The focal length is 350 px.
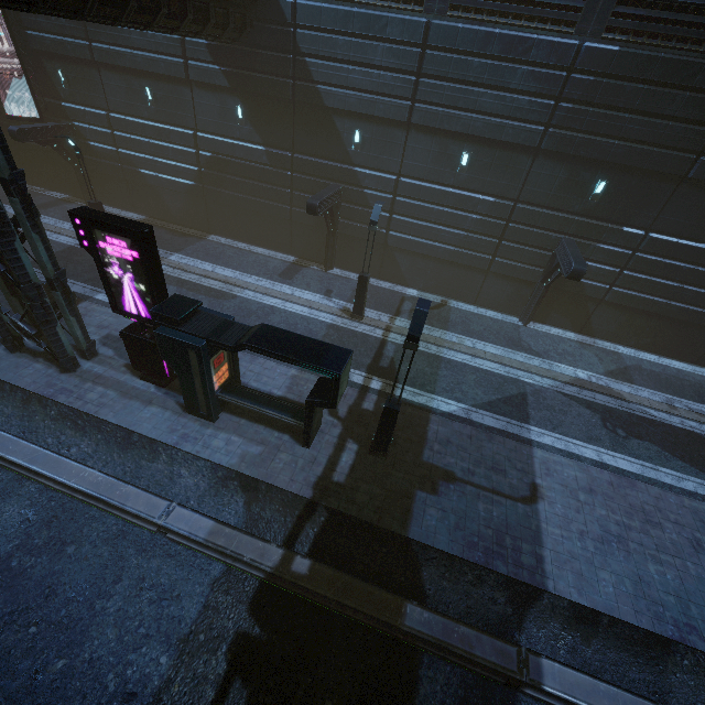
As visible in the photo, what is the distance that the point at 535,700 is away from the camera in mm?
8586

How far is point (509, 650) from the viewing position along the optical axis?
8.67 meters

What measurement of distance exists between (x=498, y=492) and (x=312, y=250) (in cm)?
1711

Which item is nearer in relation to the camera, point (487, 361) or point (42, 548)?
point (42, 548)

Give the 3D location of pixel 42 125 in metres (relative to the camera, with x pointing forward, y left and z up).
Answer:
(20.64, 18.16, 13.32)

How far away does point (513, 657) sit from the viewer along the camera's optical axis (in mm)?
8586

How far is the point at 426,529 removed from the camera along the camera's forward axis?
407 inches

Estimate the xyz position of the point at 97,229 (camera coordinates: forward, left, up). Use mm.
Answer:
(9797, 7087, 3414)

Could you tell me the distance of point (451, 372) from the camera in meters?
16.0

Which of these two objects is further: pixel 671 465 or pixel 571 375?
pixel 571 375

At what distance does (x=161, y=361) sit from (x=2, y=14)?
76.7 ft

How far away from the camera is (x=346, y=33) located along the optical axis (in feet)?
51.0

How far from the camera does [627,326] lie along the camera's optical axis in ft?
62.8

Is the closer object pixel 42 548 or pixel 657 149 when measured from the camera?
pixel 42 548

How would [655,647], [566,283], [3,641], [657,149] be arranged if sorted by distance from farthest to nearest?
[566,283]
[657,149]
[655,647]
[3,641]

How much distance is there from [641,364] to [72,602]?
2498 cm

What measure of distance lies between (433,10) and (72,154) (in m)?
22.7

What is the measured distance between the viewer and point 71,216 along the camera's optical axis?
31.7ft

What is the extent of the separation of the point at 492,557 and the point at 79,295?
20088 millimetres

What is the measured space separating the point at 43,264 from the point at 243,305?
8002mm

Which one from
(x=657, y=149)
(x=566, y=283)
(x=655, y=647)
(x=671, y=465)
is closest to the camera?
(x=655, y=647)

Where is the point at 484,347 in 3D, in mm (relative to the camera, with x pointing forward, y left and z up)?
(17859, -6669, 251)

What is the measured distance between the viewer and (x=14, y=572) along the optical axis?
9.16 m
